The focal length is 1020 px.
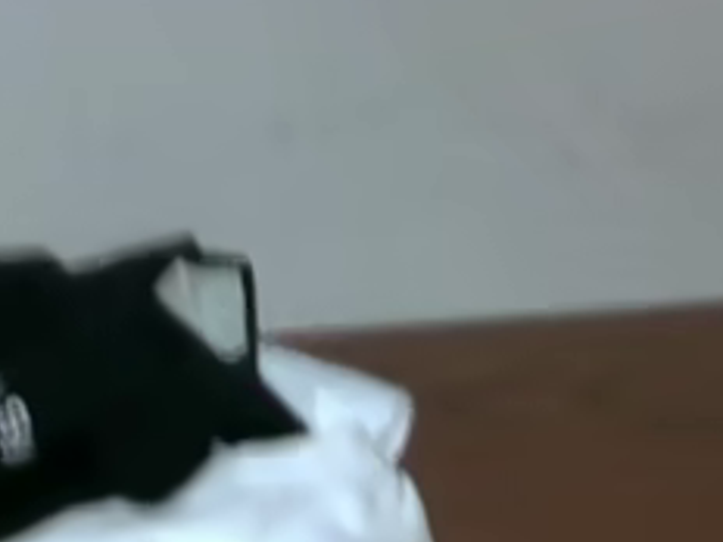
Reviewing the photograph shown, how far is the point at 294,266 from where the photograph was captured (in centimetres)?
70.4

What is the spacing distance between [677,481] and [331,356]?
23.2 centimetres

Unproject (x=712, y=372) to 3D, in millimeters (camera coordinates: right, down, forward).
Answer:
(226, 66, 686)

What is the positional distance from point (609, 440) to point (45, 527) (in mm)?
368

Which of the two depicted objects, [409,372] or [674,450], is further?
[409,372]

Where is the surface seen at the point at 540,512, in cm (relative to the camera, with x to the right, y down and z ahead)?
(9.4, 13.0, 55.5)

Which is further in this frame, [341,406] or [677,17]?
[677,17]

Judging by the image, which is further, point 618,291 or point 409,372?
point 618,291

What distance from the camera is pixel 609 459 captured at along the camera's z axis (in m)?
0.60

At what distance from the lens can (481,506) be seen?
559 mm

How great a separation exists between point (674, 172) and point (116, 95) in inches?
15.16

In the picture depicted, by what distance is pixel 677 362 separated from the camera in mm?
693

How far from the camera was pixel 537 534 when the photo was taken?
1.771 ft

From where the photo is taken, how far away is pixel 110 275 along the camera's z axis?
1.463 ft

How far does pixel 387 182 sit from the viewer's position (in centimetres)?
69.0

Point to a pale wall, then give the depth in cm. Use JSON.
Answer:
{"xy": [659, 23], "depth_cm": 67.8}

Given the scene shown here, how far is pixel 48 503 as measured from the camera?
358 mm

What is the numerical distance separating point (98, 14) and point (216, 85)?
3.37 inches
